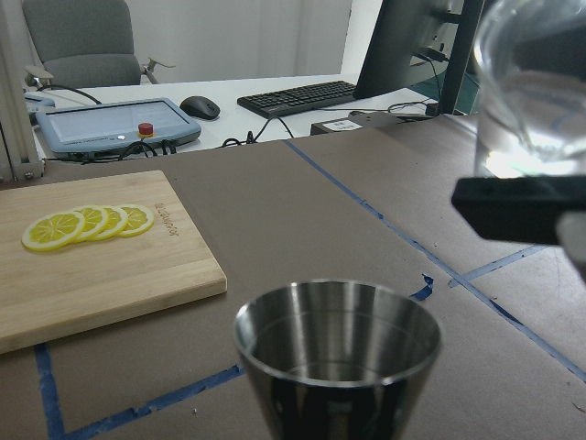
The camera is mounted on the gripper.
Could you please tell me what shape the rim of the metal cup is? Round
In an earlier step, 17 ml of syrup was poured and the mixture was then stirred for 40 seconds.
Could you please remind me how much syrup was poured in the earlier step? 17 ml
Point x=561, y=227 and the cup at x=537, y=86: which one is nearer to the camera? Point x=561, y=227
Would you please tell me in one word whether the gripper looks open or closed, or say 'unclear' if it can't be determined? Unclear
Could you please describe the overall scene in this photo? A metal cup stands in the foreground on a brown work surface marked with blue tape, and a clear container is partly visible at the right beside a dark gripper part. To the left, overlapping lemon slices rest on a wooden cutting board. Behind them is a white desk with a keyboard, a mouse, a monitor and a tablet-like control device, with a grey chair beyond it.
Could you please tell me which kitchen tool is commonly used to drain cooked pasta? A colander
